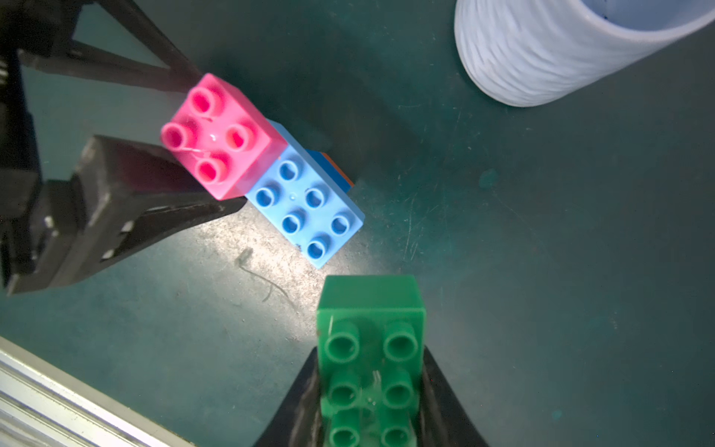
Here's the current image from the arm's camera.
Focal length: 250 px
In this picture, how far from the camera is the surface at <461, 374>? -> Depth: 22.2 centimeters.
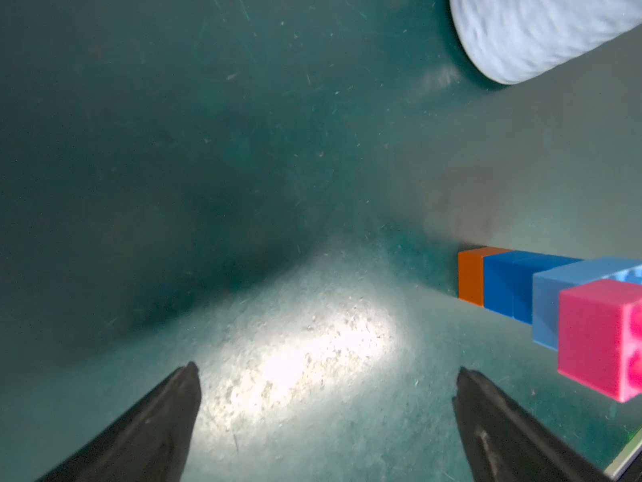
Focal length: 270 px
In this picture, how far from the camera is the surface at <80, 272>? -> Depth: 11.0 centimeters.
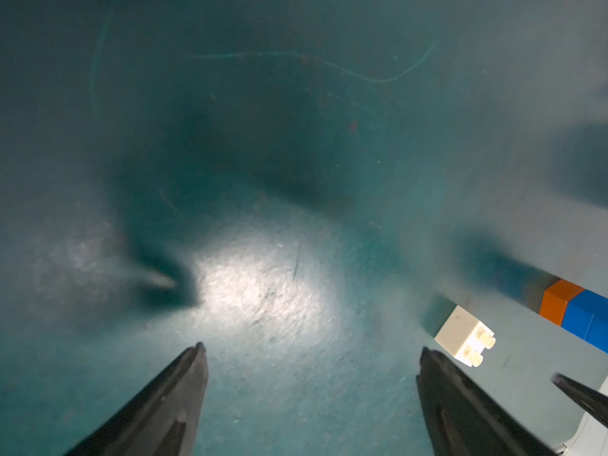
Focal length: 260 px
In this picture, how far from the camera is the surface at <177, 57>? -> Depth: 8.4 centimeters.
